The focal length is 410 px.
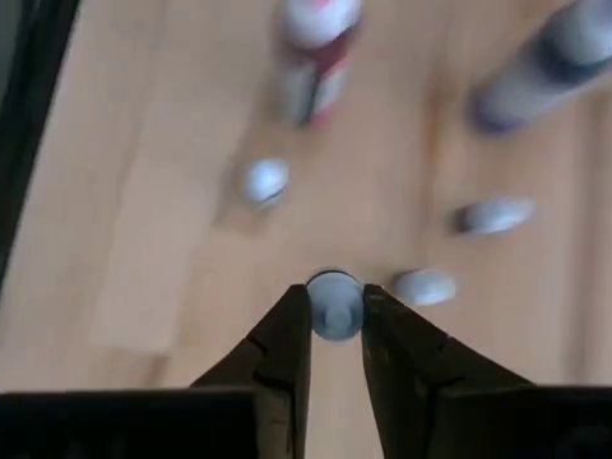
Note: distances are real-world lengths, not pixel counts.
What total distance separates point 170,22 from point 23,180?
12.4 centimetres

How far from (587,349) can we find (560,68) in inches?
6.29

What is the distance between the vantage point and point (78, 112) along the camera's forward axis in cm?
23.1

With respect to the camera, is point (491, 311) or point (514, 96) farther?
point (491, 311)

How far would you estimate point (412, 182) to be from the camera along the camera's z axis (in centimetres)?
24.4

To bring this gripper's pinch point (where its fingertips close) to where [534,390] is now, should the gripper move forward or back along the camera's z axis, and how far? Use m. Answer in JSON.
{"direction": "back", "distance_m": 0.071}

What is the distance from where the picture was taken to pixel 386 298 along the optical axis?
9.6cm

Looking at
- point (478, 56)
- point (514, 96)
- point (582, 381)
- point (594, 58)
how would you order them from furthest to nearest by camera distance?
point (478, 56)
point (582, 381)
point (514, 96)
point (594, 58)

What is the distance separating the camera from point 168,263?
0.224 meters

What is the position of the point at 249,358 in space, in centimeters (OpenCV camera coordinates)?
(-0.9, 2.1, 6.6)

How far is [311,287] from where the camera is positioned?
0.353 ft

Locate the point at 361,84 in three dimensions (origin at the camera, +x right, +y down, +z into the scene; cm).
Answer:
(3.3, -8.7, 25.0)

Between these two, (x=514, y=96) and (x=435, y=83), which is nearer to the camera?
(x=514, y=96)

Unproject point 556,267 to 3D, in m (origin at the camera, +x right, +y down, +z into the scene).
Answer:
(0.148, 0.022, 0.245)

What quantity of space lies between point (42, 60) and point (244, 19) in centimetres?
11.9

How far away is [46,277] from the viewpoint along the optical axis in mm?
216

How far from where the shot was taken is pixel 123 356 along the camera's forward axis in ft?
0.703

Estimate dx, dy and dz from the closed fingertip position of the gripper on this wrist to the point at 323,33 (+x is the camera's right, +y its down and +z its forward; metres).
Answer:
(-0.002, -0.094, 0.050)

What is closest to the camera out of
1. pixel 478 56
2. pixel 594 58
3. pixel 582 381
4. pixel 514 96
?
pixel 594 58

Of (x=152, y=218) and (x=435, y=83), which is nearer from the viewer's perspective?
(x=152, y=218)

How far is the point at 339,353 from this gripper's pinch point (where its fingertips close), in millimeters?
126

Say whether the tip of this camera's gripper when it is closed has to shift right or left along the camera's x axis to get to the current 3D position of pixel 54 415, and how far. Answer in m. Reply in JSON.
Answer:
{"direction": "left", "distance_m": 0.030}

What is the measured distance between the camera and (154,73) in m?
0.239

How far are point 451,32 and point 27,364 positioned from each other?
12.19 inches

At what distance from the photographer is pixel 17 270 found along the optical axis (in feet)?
0.704

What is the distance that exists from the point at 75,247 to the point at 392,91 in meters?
0.202

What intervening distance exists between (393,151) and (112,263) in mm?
171
